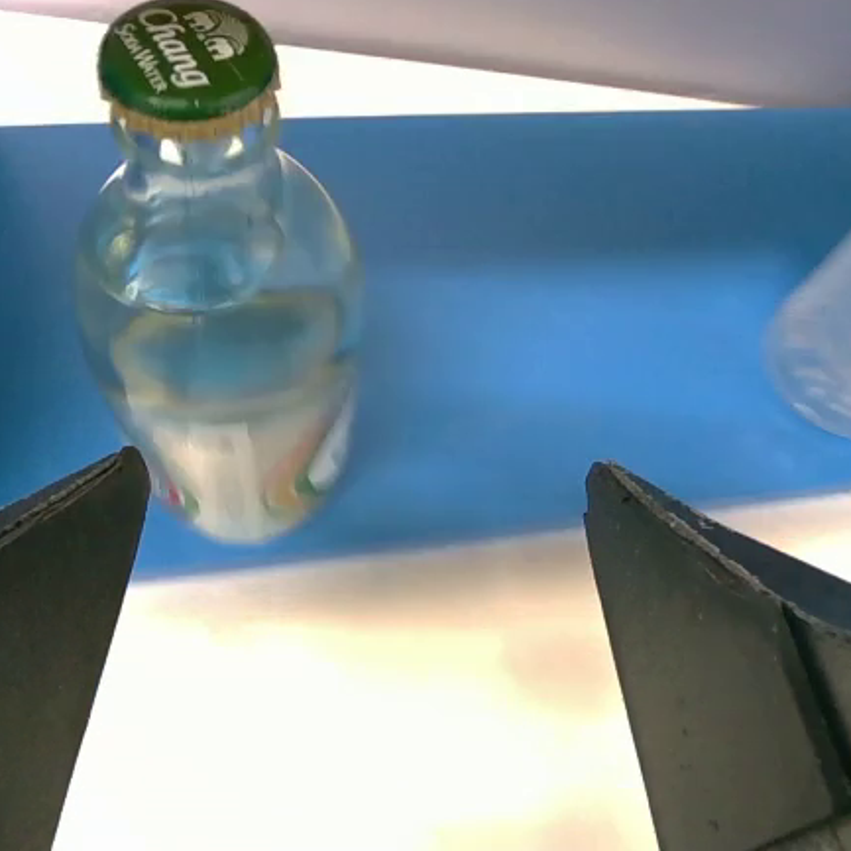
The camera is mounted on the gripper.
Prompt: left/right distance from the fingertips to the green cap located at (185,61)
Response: Left by 2.9 centimeters

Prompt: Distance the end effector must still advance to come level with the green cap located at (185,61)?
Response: 3.9 centimeters

